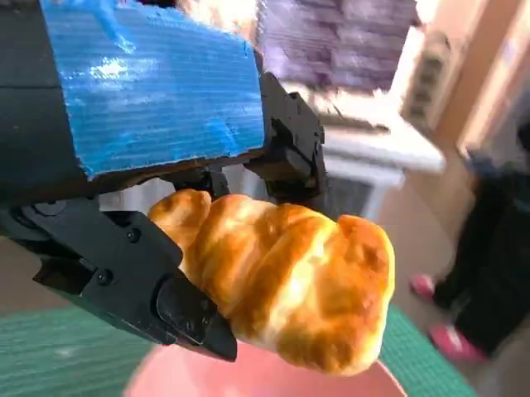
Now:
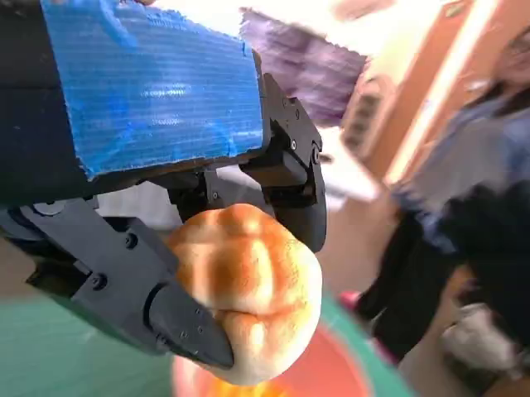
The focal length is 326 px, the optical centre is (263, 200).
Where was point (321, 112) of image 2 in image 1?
[365, 76]
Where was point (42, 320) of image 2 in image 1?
[27, 335]
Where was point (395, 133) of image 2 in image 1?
[465, 94]
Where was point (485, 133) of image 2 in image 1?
out of view
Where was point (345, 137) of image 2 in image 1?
[405, 106]
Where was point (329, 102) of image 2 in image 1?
[374, 63]
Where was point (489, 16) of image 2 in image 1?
out of view
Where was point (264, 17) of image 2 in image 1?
out of view
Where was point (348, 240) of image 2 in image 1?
[417, 219]
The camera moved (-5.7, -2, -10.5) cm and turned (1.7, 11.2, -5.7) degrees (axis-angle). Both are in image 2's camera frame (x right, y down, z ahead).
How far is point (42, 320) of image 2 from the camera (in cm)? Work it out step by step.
Same point in image 1: (27, 335)
Lens distortion: small
Without the rotation = (27, 335) rotated by (-1.7, -11.2, 5.7) degrees = (-109, 342)
Disparity in x = -109 − 42 = -151 px
Pixels from centre = -109 − 263 = -372 px
Depth = (focal length × move right − pixels from centre × move ahead) ÷ disparity = (326 × (-5.7) − (-372) × (-10.5)) ÷ (-151) = (-1858.2 − 3906) ÷ (-151) = -5764.2 ÷ (-151) = 38.2 cm
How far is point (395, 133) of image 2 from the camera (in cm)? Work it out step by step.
Same point in image 1: (465, 94)
Lens distortion: small
Without the rotation = (465, 94) rotated by (-1.7, -11.2, 5.7) degrees = (392, 129)
Disparity in y = 129 − 133 = -4 px, too small to triangulate
Depth by eye ≈ 378.8 cm
